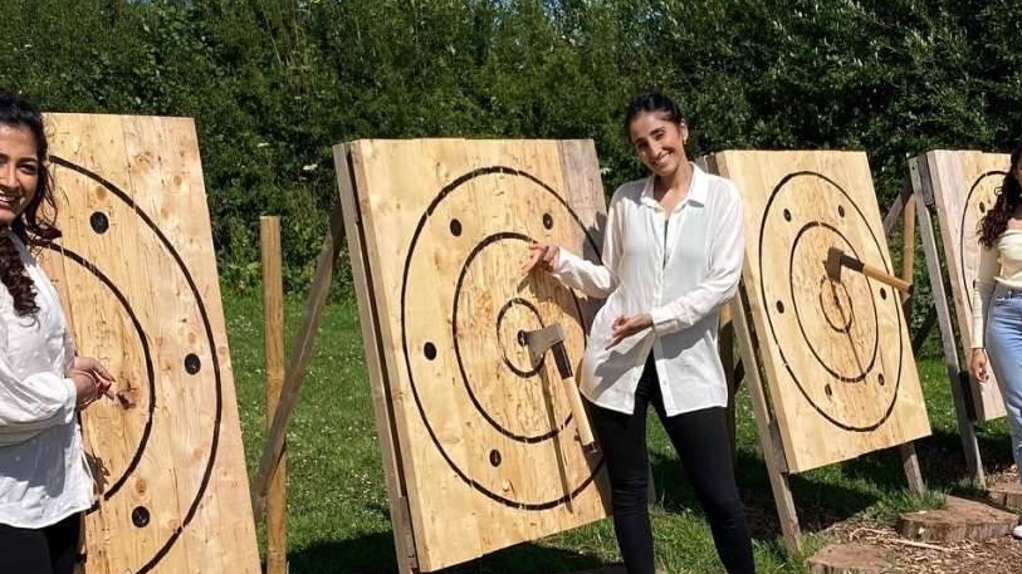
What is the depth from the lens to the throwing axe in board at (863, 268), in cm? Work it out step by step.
Edges: (827, 255), (909, 293)
Real span across the line of sight: about 40.5 cm
Span in the image = sqrt((909 - 827)^2 + (293 - 255)^2) = 90 px
Focal length: about 1330 px
Distance = focal length * real span / span in the image = 1330 * 40.5 / 90 = 598.5 cm
